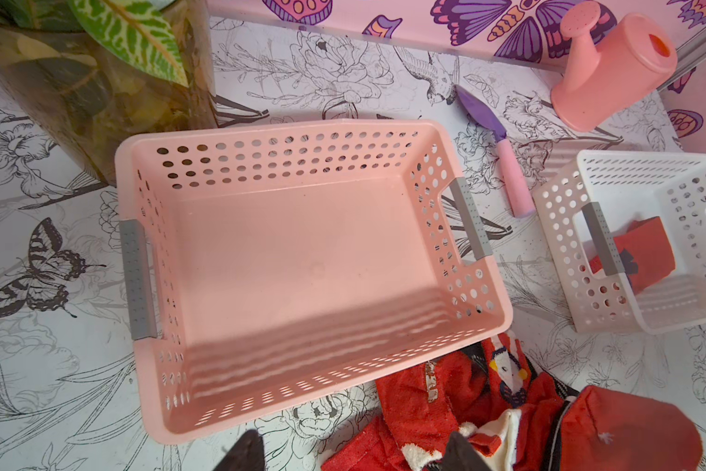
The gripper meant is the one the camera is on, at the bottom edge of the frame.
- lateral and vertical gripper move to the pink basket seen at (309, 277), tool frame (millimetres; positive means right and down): [-47, 64]
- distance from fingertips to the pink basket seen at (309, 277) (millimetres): 237
